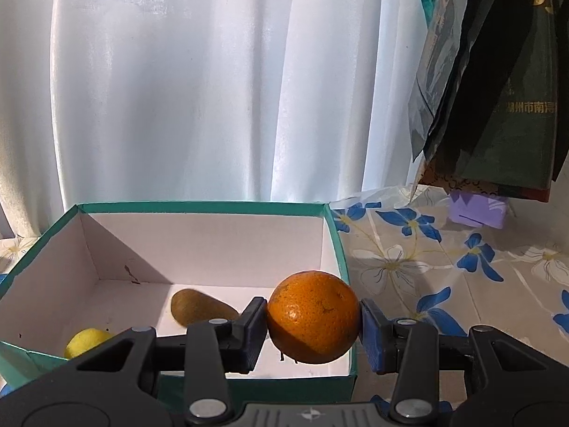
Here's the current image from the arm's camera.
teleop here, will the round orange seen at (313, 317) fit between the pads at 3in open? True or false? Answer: true
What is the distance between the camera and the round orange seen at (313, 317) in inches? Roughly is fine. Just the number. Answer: 4
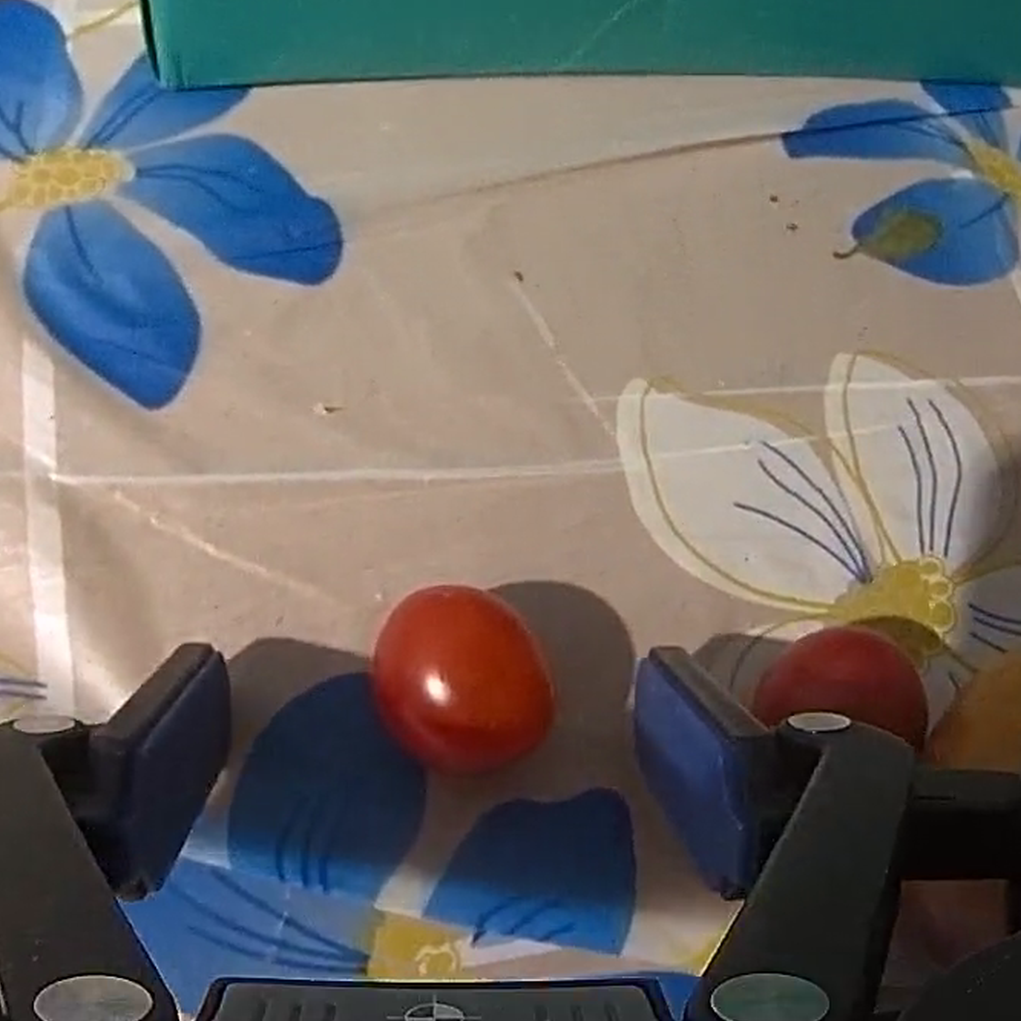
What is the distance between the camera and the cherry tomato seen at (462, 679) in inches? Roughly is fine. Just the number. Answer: 6
